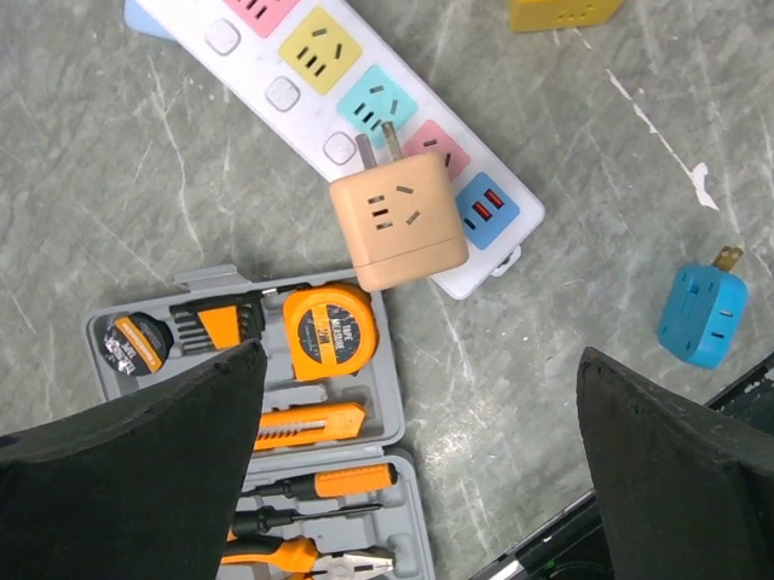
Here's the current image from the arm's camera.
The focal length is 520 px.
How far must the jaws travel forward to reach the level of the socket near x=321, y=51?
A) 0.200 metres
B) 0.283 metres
A) 0.200 metres

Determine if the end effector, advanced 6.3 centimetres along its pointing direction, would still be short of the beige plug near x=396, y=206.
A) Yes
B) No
A) Yes

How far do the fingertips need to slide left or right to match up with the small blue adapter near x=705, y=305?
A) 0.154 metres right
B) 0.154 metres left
A) 0.154 metres right

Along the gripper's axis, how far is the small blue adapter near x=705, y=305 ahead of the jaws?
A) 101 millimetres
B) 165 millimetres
A) 101 millimetres

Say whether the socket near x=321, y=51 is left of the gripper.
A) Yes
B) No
A) Yes

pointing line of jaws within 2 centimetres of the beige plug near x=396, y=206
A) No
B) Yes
A) No

